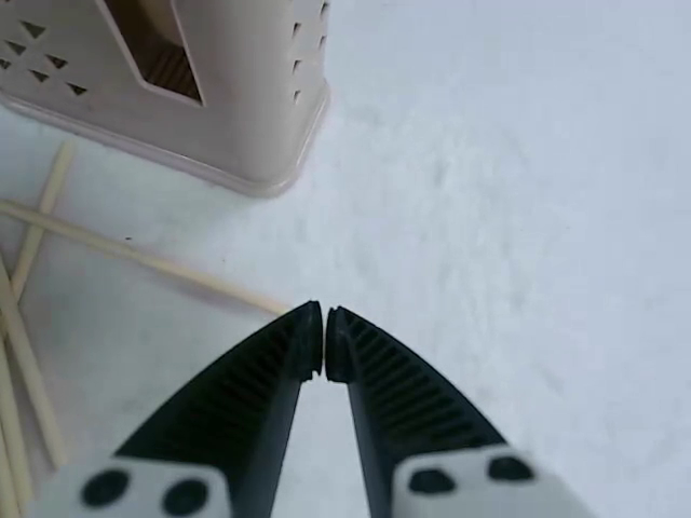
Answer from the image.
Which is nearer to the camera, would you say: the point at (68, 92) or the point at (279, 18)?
point at (279, 18)

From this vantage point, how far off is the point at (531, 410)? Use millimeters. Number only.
194

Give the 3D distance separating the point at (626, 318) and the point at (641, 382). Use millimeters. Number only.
27

